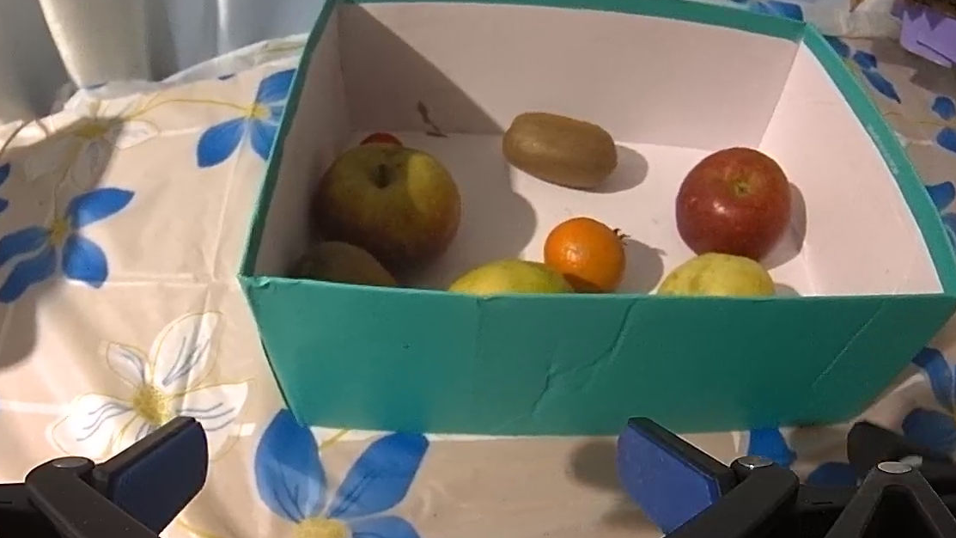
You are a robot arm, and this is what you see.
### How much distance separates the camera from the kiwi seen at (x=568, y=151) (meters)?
It's 0.342 m away.

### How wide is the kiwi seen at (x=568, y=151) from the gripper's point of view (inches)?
I'd put it at 1.5 in.

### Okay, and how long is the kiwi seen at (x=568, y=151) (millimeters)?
I make the kiwi seen at (x=568, y=151) about 65 mm.

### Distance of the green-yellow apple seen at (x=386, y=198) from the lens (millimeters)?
Its depth is about 287 mm.

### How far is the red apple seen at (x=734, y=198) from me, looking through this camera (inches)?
11.8 in or so.

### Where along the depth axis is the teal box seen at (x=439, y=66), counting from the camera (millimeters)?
Estimated at 360 mm.

